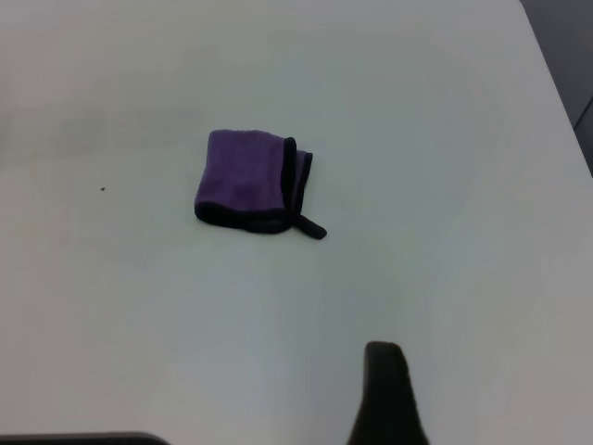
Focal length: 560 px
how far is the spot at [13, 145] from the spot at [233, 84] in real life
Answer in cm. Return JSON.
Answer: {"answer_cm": 25.6}
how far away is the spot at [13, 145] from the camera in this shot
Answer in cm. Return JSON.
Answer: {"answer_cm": 62.9}
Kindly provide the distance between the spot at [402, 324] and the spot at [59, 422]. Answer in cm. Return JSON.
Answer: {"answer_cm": 30.5}
